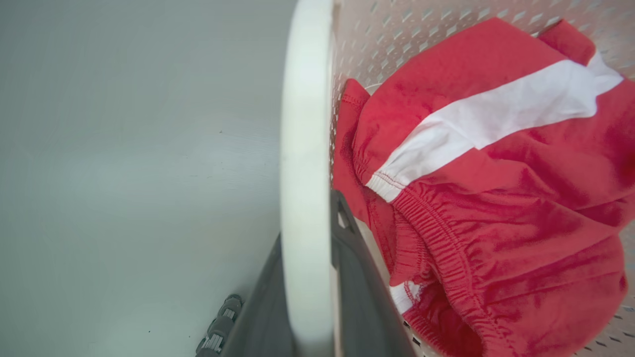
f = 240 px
- Distance of pixel <157, 66> from the lens?
- 11.7 inches
- Tell me the distance between the camera and pixel <196, 32>.
- 12.0 inches
- please estimate depth for pixel <190, 76>
- 11.9 inches
- What distance separates pixel <192, 64> from pixel <86, 79>?
- 5.3 inches
- Work out how far pixel <86, 79> is from the camera's viewpoint.
- 11.3 inches
